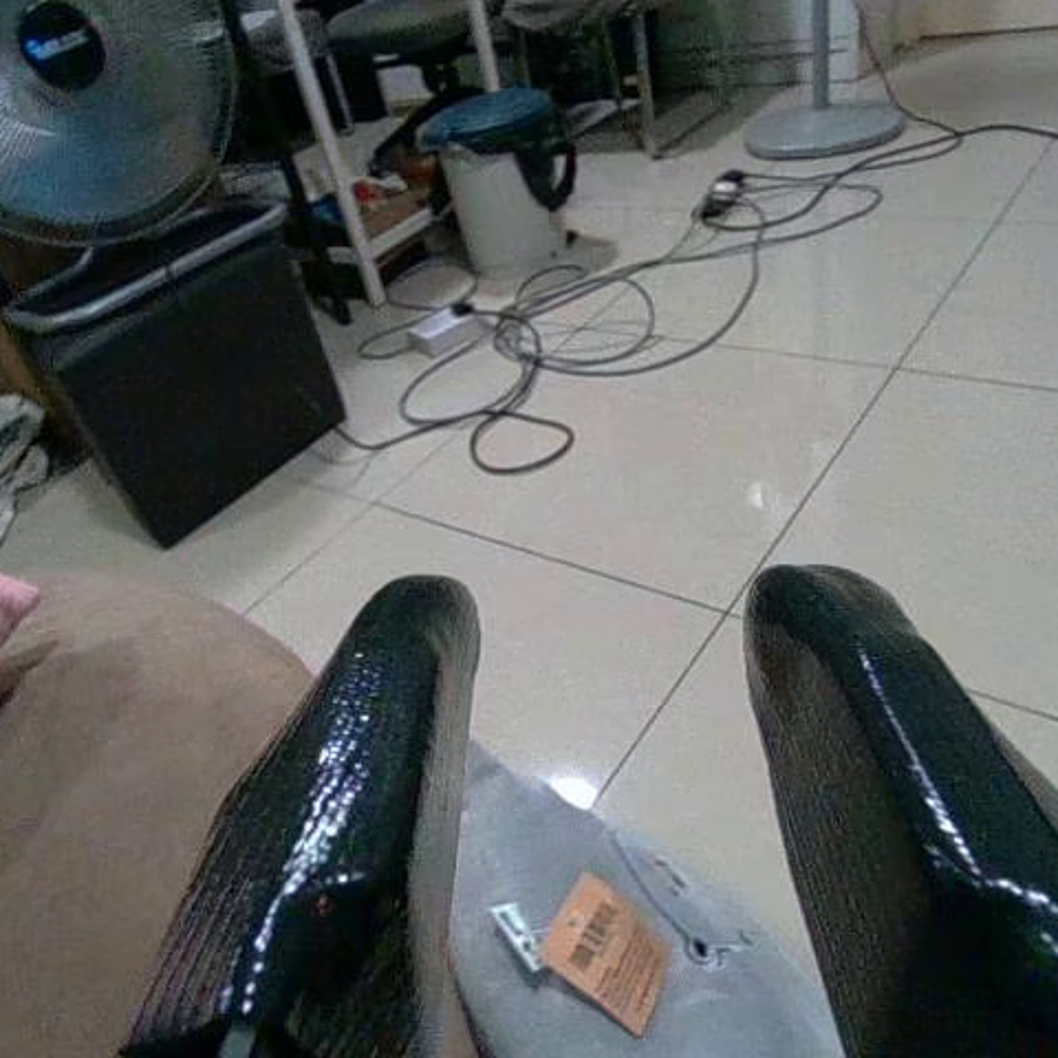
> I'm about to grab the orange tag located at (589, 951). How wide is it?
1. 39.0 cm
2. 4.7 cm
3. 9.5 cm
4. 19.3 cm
2. 4.7 cm
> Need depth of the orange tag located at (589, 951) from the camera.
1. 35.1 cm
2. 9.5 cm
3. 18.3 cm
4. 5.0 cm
1. 35.1 cm
